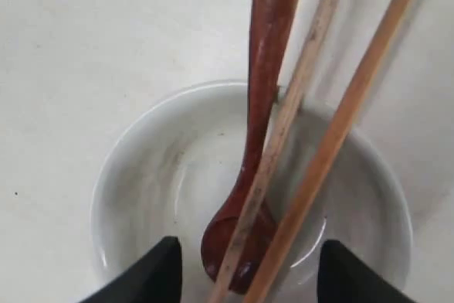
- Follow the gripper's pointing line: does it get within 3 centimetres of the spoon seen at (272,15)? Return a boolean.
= False
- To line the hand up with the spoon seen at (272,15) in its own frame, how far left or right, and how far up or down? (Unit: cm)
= right by 0.9; up by 7.7
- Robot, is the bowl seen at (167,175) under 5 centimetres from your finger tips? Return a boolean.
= False
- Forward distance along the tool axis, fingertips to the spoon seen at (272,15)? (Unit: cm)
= 2.3
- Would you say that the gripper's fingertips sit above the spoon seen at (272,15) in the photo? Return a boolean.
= False
